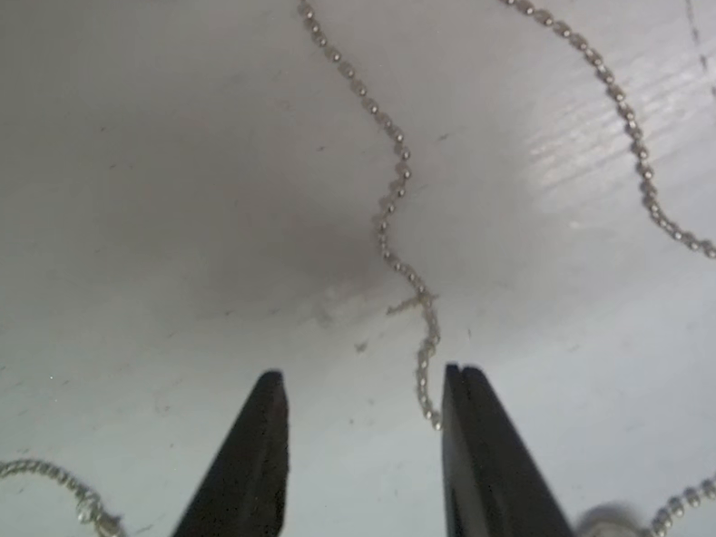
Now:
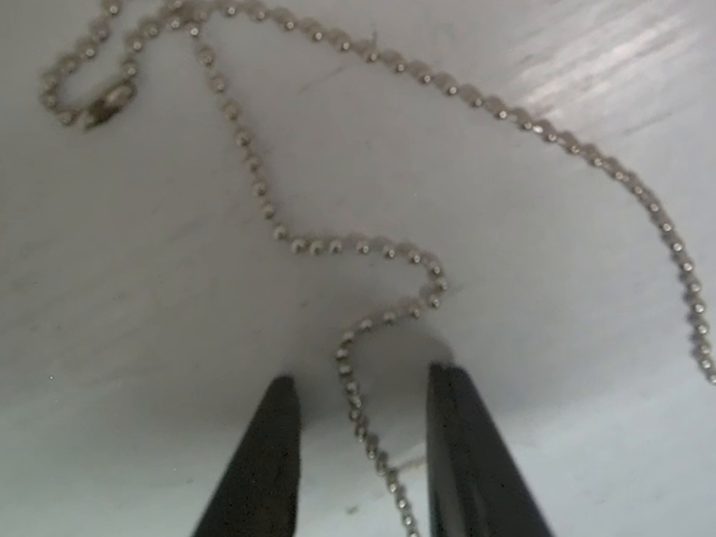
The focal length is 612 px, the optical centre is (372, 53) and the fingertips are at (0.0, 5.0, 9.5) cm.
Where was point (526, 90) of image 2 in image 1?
out of view
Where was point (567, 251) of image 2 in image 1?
[532, 104]
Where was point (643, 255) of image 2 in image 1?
[595, 110]
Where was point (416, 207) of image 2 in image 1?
[409, 64]
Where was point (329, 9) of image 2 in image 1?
out of view
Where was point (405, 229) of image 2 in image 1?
[400, 83]
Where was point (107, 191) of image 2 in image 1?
[175, 46]
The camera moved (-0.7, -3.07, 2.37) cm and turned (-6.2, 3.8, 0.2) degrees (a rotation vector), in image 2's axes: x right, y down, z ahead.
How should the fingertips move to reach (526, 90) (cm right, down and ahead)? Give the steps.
Same point in image 1: out of view, so can't triangulate
Depth ≈ 8.2 cm
Right of the camera = (x - centre x) · depth / focal length = (526 - 372) · 8.2 / 612 = 2.1 cm
Down from the camera = (y - centre y) · depth / focal length = (90 - 53) · 8.2 / 612 = 0.5 cm
From the fingertips = (right, down, depth) - fingertips = (2.1, 0.5, 8.2) - (0.0, 5.0, 9.5) = (2.1, -4.5, -1.3) cm
Between the fingers? no
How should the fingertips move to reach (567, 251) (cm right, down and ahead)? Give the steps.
Same point in image 1: (532, 104)
Lens distortion: small
Corrected for the turn = (532, 104) rotated by (6.2, -3.8, -0.2) degrees = (489, 37)
Disparity in y = 37 - 251 = -214 px
Pixels from centre = 37 - 53 = -16 px
Depth = (focal length · move down - pixels from centre · move ahead) / disparity = (612 · (-3.07) - (-16) · 2.37) / (-214) = (-1878.84 - (-37.92)) / (-214) = -1840.92 / (-214) = 8.6 cm
Right of the camera ≈ 2.7 cm
Down from the camera ≈ 2.6 cm
From the fingertips = (right, down, depth) - fingertips = (2.7, 2.6, 8.6) - (0.0, 5.0, 9.5) = (2.7, -2.4, -0.9) cm
Between the fingers? no
